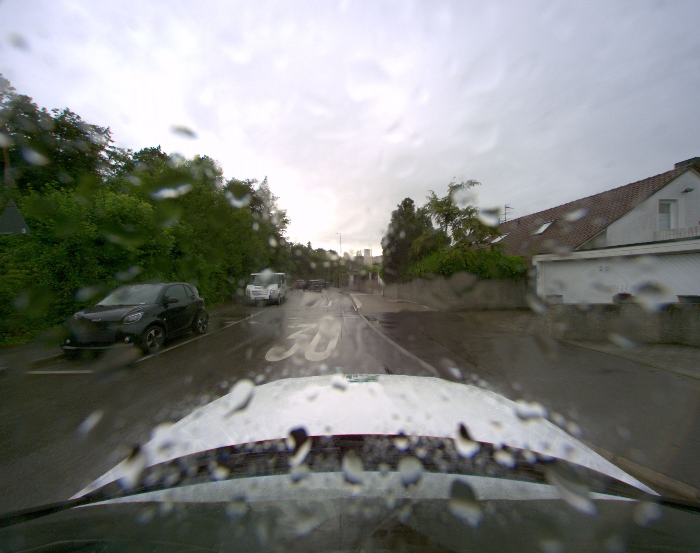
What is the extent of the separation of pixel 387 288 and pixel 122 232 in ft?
45.5

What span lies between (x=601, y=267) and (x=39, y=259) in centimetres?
1743

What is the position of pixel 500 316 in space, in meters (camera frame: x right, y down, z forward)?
(5.15, 1.45, 9.30)

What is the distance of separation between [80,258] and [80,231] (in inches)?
31.4

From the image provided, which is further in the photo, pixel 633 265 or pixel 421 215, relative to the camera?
pixel 421 215

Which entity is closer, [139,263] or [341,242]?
[139,263]

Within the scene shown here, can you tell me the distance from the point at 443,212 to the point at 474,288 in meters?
3.49

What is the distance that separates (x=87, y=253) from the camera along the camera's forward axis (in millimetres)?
7784

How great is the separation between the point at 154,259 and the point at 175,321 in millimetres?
4632

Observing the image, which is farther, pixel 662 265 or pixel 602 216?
pixel 602 216

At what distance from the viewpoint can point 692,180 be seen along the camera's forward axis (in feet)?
39.6

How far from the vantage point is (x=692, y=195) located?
39.5 feet

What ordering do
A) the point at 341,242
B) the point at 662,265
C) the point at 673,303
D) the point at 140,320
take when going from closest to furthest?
the point at 140,320, the point at 673,303, the point at 662,265, the point at 341,242

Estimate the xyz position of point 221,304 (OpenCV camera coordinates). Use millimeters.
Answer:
(-7885, 1741, 15528)

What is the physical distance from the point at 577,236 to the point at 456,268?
6.42 meters

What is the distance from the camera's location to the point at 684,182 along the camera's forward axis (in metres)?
12.0

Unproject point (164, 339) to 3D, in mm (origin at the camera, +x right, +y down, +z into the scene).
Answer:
(-4370, 1469, 6024)

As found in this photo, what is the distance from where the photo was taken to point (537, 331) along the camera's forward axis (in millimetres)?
6808

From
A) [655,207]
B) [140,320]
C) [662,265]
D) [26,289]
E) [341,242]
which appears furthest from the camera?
[341,242]

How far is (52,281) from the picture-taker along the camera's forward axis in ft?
23.5

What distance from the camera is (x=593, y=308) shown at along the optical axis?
6.12 meters

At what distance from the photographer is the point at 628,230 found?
465 inches

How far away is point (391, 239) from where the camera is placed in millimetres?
14267
